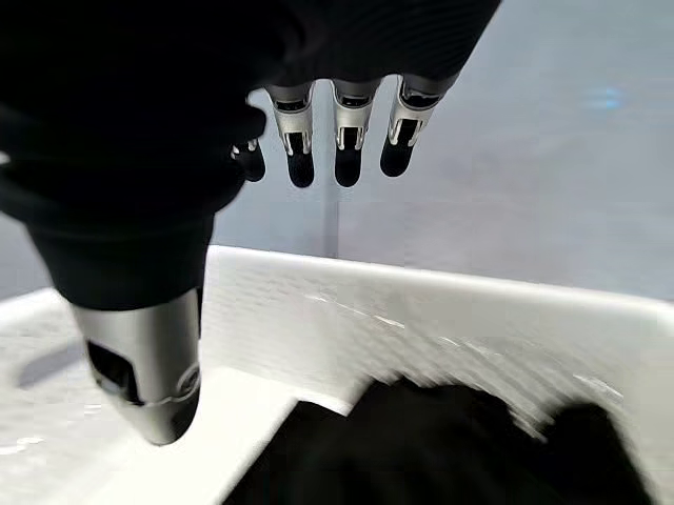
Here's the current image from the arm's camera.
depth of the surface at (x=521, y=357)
23.8 centimetres
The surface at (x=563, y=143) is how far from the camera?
35.8 centimetres
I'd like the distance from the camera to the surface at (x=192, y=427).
28.0 centimetres
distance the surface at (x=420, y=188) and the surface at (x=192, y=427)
38.9 centimetres
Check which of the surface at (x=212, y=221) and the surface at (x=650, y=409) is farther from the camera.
The surface at (x=650, y=409)
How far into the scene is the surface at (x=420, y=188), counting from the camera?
45.4 centimetres
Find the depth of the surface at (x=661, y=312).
20.2 centimetres
